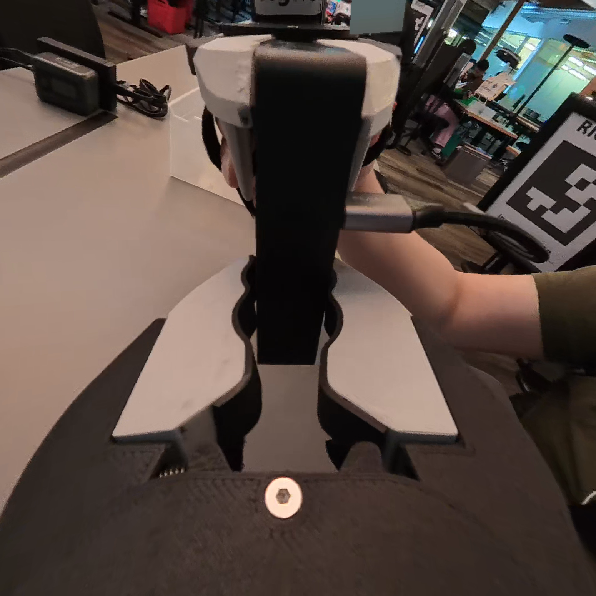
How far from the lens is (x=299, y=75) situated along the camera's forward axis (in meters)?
0.062

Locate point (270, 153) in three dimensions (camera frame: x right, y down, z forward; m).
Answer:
(-0.007, -0.035, 0.073)

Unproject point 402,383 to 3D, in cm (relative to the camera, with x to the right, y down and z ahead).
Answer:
(2.4, 2.0, 7.5)

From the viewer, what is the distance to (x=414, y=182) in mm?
3289

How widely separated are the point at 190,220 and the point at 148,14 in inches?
181.70

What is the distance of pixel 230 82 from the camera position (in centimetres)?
8.5

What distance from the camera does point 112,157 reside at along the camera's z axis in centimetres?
43.0

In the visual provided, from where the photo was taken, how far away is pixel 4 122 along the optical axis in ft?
1.280

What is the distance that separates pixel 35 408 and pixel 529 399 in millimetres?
703

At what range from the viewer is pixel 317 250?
0.302ft

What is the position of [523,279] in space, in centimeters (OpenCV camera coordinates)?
(26.6, -2.5, 37.2)

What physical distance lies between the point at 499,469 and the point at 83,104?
2.092ft

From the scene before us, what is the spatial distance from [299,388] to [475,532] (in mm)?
264

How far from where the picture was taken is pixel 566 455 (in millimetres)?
345

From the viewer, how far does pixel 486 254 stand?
2.707m

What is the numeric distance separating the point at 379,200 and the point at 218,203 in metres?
0.408

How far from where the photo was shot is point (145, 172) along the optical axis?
1.439 feet

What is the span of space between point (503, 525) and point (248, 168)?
0.369 feet
